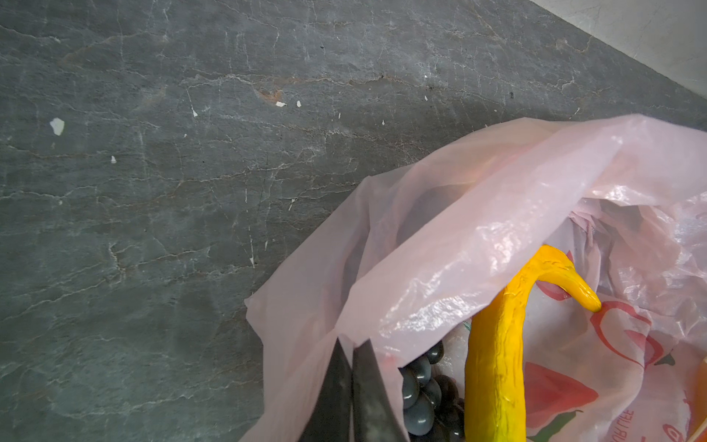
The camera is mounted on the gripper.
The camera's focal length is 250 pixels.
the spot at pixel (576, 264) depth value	241 mm.
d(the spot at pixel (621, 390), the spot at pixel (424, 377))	152 mm.
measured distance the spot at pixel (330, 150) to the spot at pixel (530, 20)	354 mm.
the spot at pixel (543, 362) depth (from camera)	202 mm.
